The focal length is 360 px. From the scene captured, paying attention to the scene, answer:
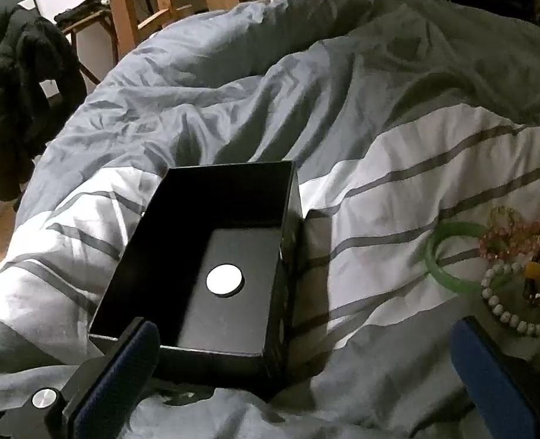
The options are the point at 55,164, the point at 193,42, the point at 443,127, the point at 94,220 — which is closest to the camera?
the point at 94,220

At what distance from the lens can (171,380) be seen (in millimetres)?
210

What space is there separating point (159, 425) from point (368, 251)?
0.643 feet

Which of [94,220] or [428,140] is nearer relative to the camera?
[94,220]

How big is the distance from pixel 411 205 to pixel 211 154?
0.208 meters

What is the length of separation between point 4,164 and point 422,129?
4.864 feet

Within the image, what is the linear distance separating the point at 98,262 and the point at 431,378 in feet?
0.793

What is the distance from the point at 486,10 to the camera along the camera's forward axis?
53.2 centimetres

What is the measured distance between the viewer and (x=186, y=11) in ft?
3.079

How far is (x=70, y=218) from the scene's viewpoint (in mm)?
261

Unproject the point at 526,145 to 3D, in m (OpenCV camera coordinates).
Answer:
(0.227, -0.068, 0.260)

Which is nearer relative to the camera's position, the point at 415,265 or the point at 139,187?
the point at 415,265

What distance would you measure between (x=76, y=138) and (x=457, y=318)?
1.632 ft

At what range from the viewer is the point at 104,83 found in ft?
1.810

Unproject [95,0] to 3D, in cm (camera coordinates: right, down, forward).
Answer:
(-99.2, -119.3, 156.1)

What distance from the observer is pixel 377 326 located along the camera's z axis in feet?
0.753

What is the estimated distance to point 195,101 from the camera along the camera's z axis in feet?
1.623

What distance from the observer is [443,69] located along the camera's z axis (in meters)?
0.368

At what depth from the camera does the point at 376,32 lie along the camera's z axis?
50.4cm

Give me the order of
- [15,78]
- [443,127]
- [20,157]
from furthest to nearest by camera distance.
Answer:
[20,157] → [15,78] → [443,127]

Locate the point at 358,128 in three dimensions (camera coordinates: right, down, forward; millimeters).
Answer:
(90, -94, 357)

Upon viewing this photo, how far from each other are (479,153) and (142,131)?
0.395 metres

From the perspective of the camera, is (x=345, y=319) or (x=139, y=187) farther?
(x=139, y=187)
